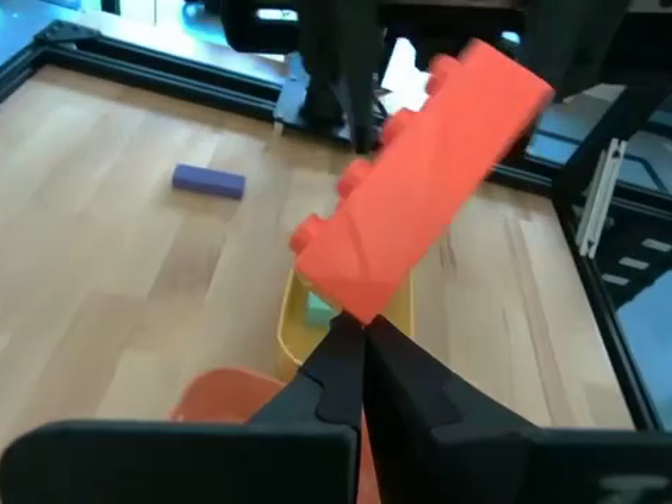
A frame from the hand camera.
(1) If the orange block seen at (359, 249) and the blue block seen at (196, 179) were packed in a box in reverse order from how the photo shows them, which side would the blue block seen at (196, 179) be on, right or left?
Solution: right
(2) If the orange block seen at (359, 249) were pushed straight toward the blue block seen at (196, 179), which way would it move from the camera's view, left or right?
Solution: left
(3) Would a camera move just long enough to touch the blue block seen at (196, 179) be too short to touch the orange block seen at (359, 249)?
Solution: no
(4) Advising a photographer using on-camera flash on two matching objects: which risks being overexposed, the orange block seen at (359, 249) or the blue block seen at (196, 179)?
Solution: the orange block
